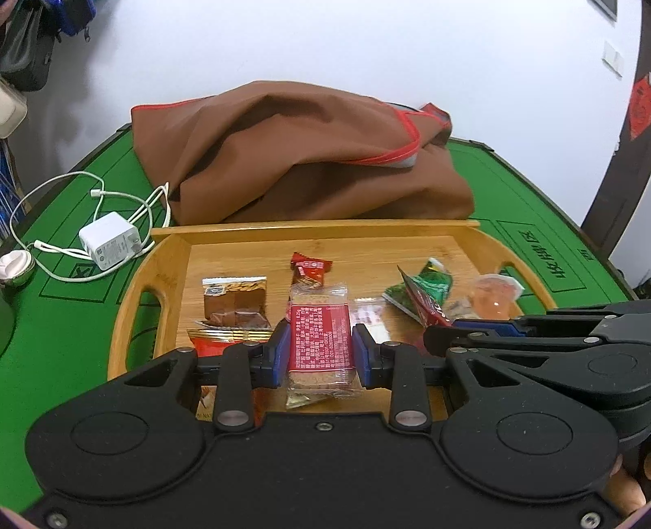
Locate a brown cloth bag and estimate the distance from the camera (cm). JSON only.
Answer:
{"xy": [301, 155], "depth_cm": 25.7}

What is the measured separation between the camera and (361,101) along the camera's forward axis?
0.375 metres

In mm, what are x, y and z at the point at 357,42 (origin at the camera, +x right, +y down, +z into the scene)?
(80, -508, 589)

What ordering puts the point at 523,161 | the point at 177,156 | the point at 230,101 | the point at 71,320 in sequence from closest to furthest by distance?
the point at 71,320
the point at 230,101
the point at 177,156
the point at 523,161

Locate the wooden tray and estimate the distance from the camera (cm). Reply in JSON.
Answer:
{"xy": [130, 309], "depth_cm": 18.2}

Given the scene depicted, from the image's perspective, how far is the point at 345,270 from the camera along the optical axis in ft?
0.937

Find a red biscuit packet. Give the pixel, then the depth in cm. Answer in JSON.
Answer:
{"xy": [320, 346], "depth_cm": 15.6}

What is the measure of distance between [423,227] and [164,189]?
312mm

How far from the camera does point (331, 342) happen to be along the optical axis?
0.521 feet

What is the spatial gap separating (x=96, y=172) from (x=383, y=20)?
2.310ft

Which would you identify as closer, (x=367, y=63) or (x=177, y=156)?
(x=177, y=156)

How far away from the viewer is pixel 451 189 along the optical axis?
0.324 meters

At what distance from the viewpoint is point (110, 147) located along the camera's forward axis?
512 millimetres

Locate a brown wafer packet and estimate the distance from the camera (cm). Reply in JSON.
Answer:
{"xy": [235, 303], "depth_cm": 21.8}

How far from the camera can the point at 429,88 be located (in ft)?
2.214

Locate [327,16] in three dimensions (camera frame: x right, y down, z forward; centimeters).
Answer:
(0.7, -55.5, 54.1)

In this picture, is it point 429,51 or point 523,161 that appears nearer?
point 429,51

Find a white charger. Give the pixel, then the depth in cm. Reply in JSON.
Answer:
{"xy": [110, 240], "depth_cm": 24.8}

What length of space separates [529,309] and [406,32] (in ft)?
2.214

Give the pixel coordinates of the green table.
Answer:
(61, 326)

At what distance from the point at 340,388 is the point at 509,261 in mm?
246

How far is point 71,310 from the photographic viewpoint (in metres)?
0.213

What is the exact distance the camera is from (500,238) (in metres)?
0.388
